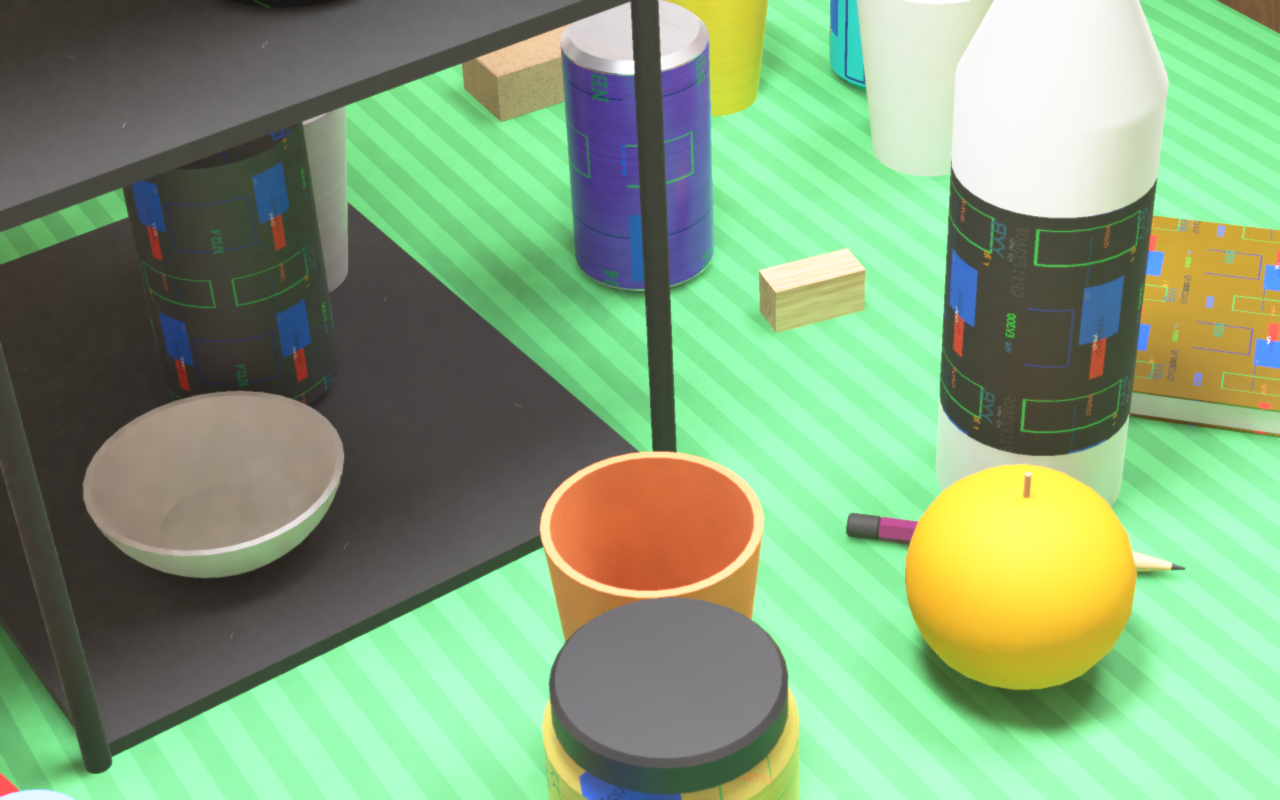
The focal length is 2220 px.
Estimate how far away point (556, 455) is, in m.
0.929
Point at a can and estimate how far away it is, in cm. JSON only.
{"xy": [615, 148], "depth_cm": 98.3}
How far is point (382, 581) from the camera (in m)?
0.871
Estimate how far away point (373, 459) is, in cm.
93.2
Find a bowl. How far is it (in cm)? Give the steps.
Position in the image: (215, 482)
Endpoints: (86, 506), (342, 464)
Span in the image = sqrt((342 - 86)^2 + (506 - 464)^2) = 259 px
Real span ≈ 10.0 cm
Depth = focal length * real span / span in the image = 2220 * 10.0 / 259 = 85.7 cm
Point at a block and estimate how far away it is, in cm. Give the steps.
Position in the image: (811, 290)
Endpoints: (759, 303), (864, 277)
Span in the image = sqrt((864 - 759)^2 + (303 - 277)^2) = 108 px
Real span ≈ 4.9 cm
Depth = focal length * real span / span in the image = 2220 * 4.9 / 108 = 100.7 cm
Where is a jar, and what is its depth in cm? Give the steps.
Position in the image: (237, 272)
Endpoints: (146, 297), (323, 259)
Span in the image = sqrt((323 - 146)^2 + (297 - 259)^2) = 181 px
Real span ≈ 7.4 cm
Depth = focal length * real span / span in the image = 2220 * 7.4 / 181 = 90.8 cm
